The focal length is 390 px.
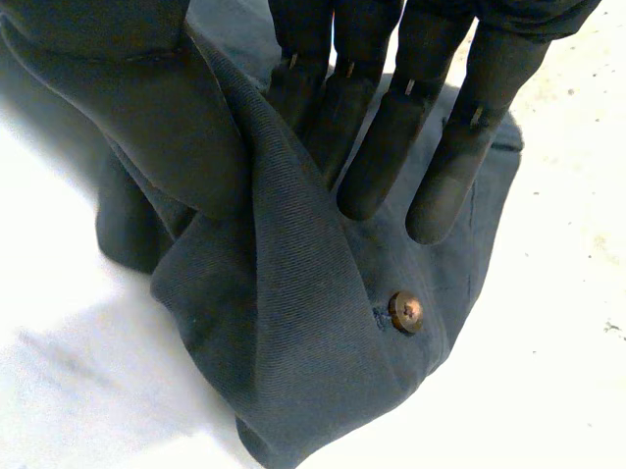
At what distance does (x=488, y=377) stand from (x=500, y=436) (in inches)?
2.93

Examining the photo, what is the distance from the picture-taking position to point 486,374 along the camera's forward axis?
51.7 cm

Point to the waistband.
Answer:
(284, 312)

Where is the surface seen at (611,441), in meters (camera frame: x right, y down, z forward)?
(0.350, 0.242, 0.455)

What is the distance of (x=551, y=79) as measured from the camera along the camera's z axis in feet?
1.553

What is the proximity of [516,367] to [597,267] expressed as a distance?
0.522 ft

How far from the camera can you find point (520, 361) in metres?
0.501

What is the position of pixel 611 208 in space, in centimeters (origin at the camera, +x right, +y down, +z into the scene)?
(34.7, -3.0, 44.8)

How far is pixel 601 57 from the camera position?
0.447 meters

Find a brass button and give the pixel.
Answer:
(404,310)

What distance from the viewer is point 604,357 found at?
459mm

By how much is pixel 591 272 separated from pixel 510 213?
0.113 m

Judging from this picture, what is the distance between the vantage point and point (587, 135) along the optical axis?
45.7 cm

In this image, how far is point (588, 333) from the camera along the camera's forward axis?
46.6 cm

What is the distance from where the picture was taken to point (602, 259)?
1.490ft

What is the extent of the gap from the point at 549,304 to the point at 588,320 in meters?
0.042
